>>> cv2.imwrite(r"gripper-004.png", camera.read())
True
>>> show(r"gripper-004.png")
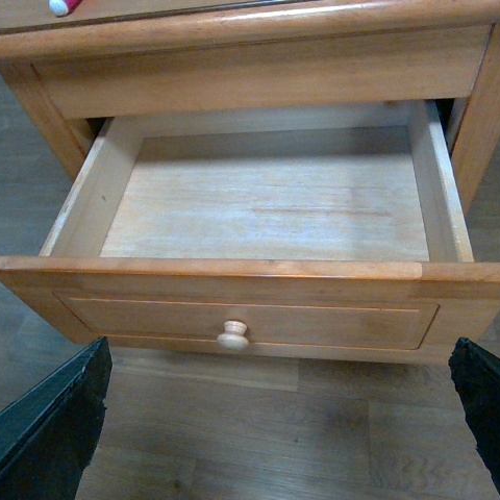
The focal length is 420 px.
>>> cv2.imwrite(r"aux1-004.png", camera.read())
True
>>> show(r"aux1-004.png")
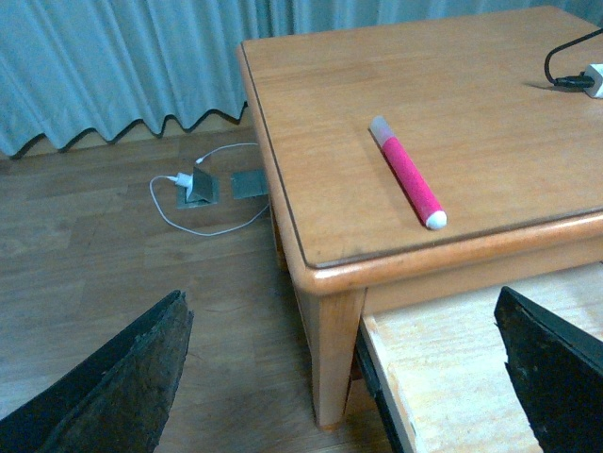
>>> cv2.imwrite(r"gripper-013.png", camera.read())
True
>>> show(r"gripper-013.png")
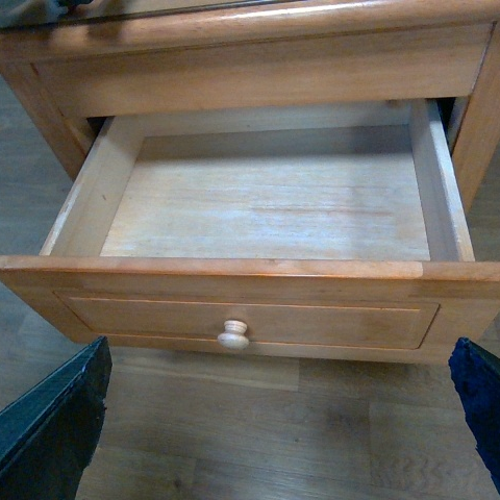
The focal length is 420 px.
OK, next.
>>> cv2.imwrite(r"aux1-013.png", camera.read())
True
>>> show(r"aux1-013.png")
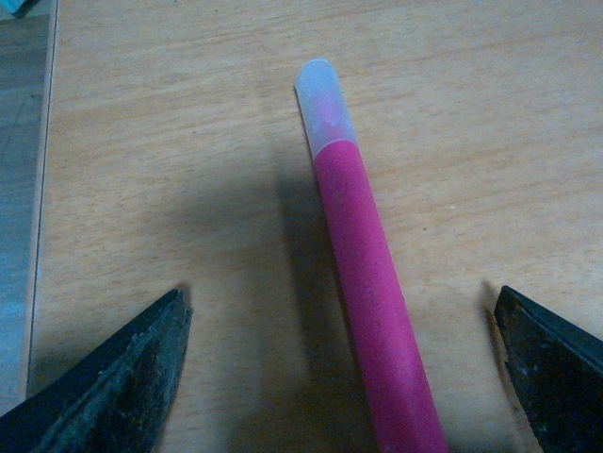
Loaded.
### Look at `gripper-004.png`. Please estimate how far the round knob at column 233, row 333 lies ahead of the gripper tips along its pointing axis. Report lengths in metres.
0.183 m more.

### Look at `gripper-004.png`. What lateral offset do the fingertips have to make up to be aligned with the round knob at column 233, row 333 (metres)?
About 0.013 m left.

